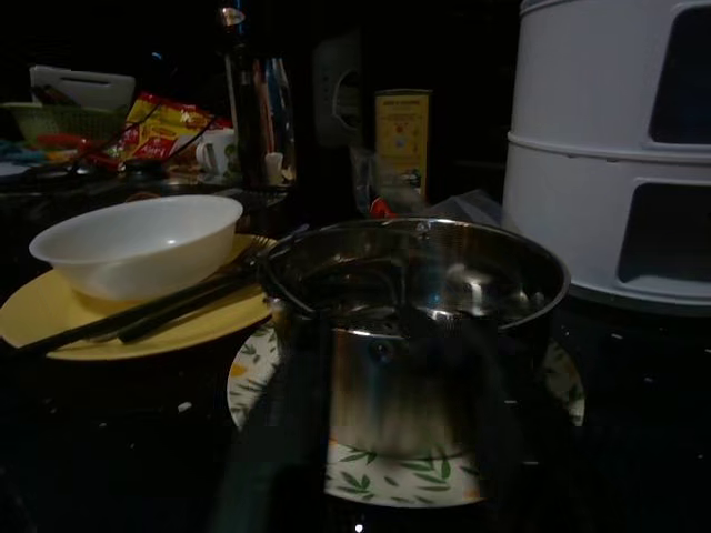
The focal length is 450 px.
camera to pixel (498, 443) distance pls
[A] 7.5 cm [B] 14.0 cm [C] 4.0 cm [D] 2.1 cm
A

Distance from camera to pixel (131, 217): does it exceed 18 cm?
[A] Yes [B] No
A

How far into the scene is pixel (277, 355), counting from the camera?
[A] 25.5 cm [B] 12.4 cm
A

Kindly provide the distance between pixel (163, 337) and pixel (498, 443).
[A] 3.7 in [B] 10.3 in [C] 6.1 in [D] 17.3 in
B

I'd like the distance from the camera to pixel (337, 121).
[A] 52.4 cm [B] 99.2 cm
A

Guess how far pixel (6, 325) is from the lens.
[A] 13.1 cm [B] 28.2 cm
B

